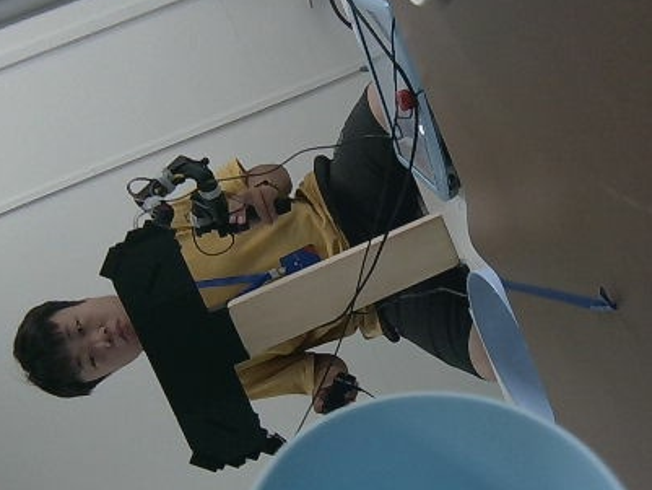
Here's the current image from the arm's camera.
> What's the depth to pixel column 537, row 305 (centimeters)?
Maybe 61.4 centimeters.
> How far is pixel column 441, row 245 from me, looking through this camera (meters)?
That's 1.288 meters.
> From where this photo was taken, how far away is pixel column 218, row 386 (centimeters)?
Its depth is about 126.8 centimeters.
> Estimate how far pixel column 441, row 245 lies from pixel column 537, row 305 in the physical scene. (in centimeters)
67.6 centimeters
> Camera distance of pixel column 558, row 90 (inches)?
Maybe 16.3 inches.
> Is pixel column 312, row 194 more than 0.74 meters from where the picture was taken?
Yes.
